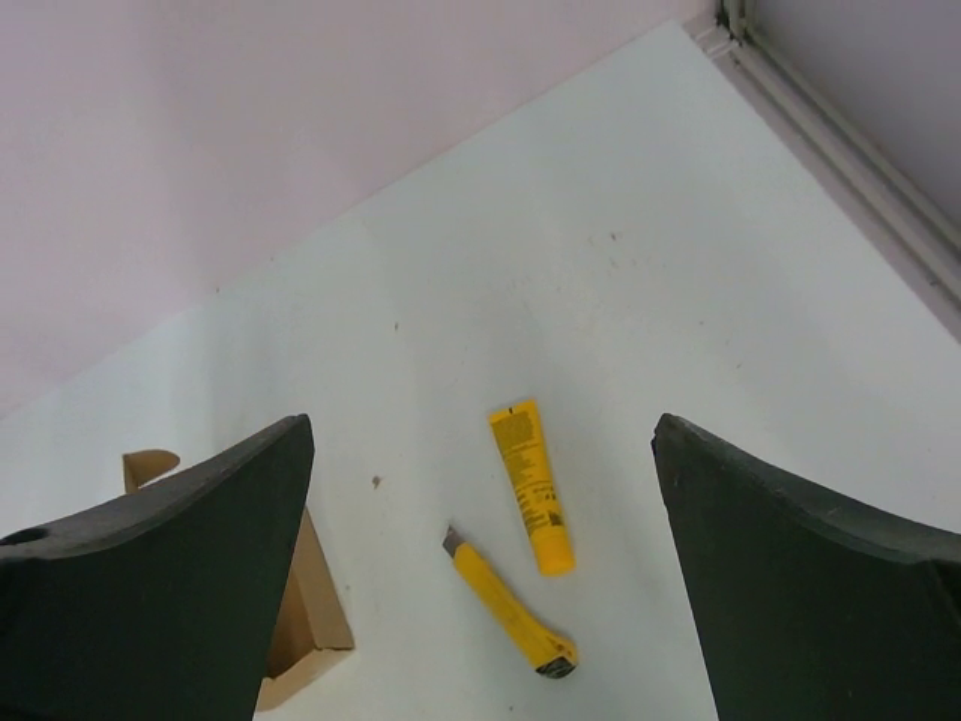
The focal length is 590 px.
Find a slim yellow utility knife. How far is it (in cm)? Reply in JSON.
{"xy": [551, 654], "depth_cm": 42.3}
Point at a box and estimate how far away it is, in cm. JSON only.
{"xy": [311, 639], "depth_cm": 48.5}
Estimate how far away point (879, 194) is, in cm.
49.1
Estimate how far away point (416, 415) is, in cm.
57.6
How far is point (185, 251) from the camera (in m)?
0.73
